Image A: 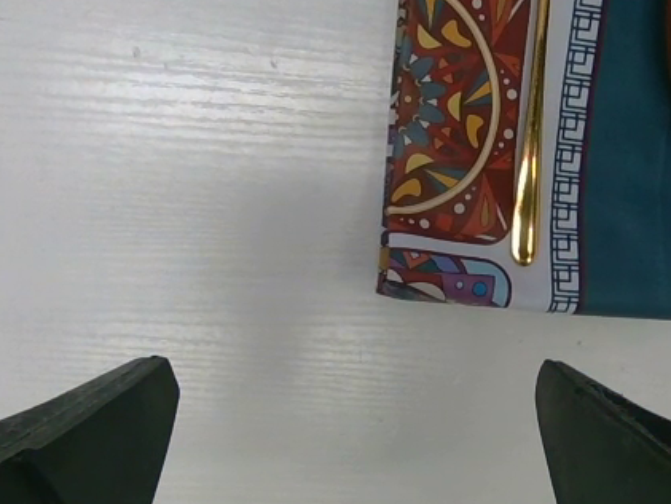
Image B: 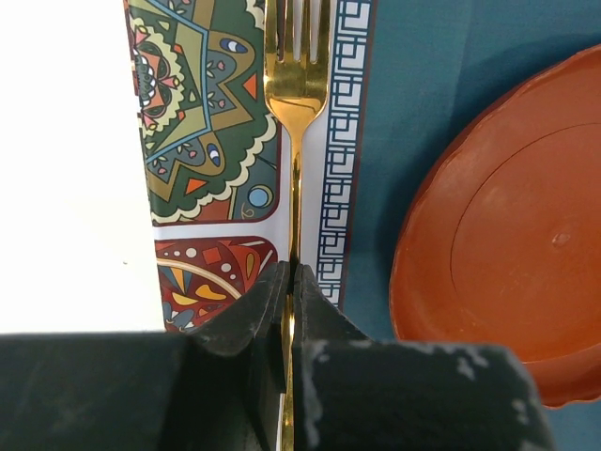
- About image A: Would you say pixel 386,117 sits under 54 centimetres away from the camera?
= yes
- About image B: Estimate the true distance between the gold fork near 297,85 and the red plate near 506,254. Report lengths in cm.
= 12.2
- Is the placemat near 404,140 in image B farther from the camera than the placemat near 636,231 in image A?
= no
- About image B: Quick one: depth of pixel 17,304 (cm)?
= 16.5
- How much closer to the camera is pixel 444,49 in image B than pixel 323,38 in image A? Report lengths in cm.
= 11.7
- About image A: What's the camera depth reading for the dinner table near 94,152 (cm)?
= 25.2
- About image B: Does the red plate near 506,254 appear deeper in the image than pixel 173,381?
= yes
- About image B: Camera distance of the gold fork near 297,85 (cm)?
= 12.7
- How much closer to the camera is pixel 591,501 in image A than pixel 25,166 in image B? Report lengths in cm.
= 3.5
